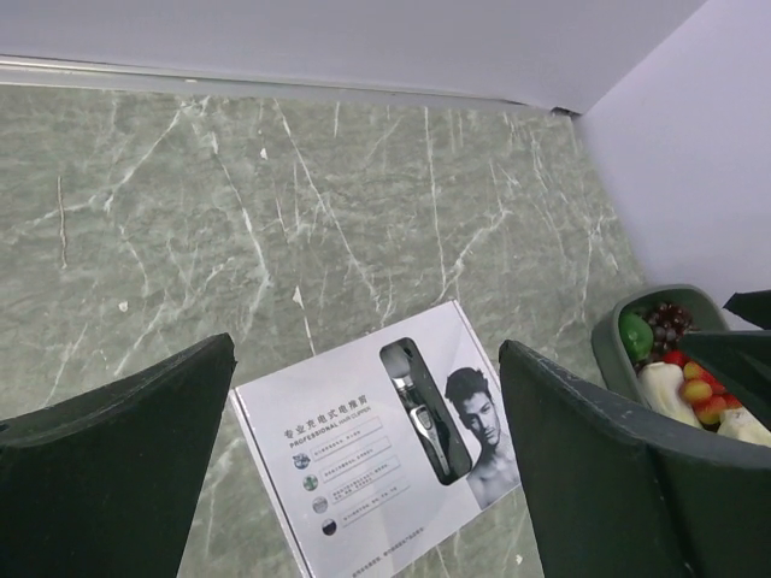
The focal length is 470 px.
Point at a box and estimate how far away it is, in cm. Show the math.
Position in the image: (376, 466)
Edges: (346, 344), (428, 548)
Span in the image = √((428 - 346)² + (548 - 344)²) = 220 px
Physical span ≈ 20.4 cm
Distance = focal length × physical span / span in the image = 470 × 20.4 / 220 = 43.6 cm
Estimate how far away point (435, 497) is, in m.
0.45
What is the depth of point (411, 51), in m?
0.66
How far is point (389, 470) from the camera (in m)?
0.44
